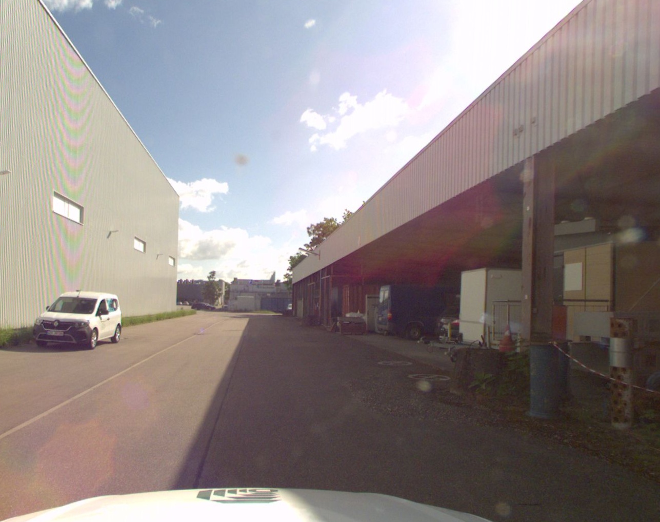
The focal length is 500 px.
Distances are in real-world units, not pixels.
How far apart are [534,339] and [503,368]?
2.65 feet

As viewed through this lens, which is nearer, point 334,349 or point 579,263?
point 579,263

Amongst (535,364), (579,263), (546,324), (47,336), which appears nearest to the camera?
(535,364)

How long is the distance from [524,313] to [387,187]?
379 inches

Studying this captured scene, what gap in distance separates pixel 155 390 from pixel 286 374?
313 cm

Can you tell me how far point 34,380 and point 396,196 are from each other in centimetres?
1202

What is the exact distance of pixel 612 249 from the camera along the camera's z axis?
10.4 m

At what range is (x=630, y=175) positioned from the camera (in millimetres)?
15792

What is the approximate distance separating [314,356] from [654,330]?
8.29 metres

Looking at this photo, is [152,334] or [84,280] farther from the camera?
[84,280]

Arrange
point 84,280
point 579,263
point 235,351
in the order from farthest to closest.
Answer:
1. point 84,280
2. point 235,351
3. point 579,263

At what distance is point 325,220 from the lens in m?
72.6

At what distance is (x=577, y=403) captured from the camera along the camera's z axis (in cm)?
804

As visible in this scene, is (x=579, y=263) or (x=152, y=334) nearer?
(x=579, y=263)

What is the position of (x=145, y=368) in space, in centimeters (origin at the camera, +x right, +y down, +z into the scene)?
(-450, 255, 1125)

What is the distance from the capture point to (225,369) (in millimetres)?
11133

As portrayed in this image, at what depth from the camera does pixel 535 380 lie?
7148mm

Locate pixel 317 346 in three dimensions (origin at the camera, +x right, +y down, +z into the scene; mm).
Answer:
(-603, 3024, 17857)

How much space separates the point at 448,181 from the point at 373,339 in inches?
423

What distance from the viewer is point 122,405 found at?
274 inches

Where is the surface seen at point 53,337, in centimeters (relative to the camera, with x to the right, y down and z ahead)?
(-823, 223, 1335)

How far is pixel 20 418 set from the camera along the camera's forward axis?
6014mm

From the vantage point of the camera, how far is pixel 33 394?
7.50 m
